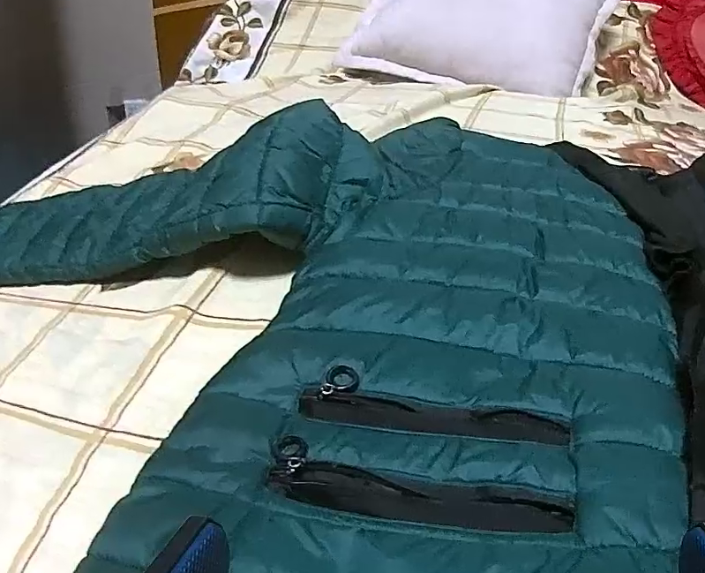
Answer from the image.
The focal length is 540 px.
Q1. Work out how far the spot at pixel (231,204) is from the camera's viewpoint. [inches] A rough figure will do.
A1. 13

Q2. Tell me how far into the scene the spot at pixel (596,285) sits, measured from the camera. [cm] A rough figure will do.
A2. 28

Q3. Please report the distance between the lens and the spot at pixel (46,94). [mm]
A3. 1378

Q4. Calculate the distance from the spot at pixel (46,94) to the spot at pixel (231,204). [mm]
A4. 1453

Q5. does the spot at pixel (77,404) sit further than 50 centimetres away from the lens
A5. no

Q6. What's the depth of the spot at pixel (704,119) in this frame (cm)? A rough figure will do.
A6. 85

